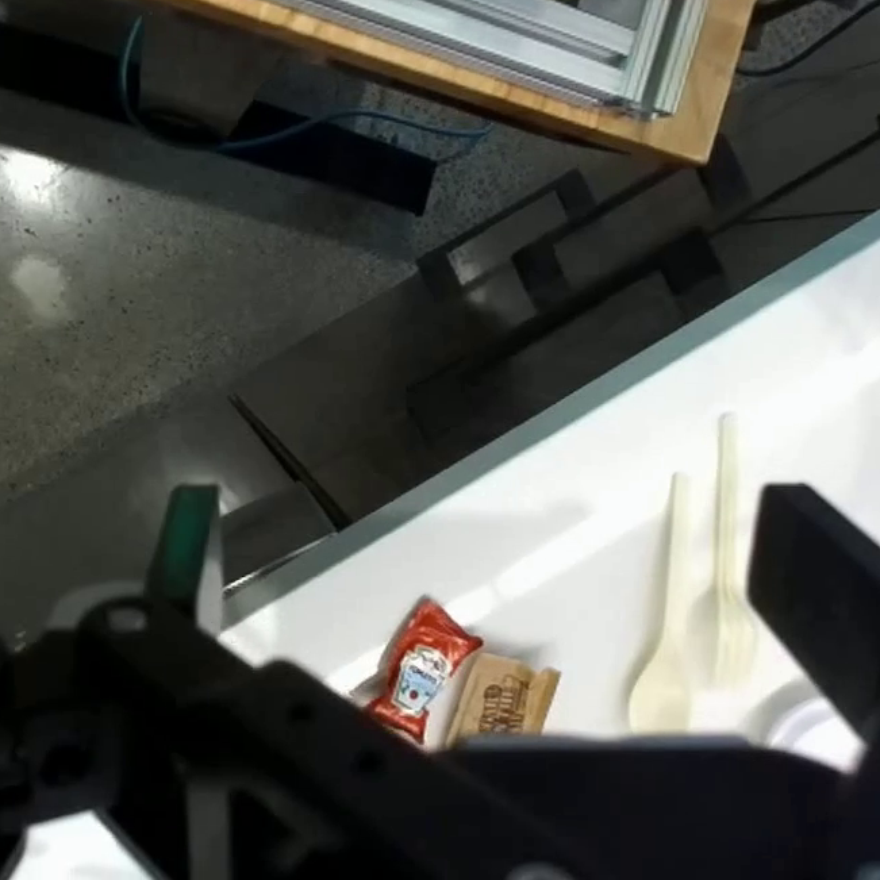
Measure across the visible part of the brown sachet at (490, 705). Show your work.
Real span ≈ 4.7 cm
Opposite edges: (460, 696), (544, 721)
Span in pixels = √((544 − 460)² + (721 − 696)²) = 88 px
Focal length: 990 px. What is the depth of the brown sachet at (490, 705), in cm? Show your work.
Distance = focal length × real span / span in pixels = 990 × 4.7 / 88 = 52.9 cm
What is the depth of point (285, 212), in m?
1.358
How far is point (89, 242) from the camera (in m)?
1.330
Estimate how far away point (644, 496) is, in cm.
51.9
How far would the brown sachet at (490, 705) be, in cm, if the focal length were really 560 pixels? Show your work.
Distance = focal length × real span / span in pixels = 560 × 4.7 / 88 = 29.9 cm
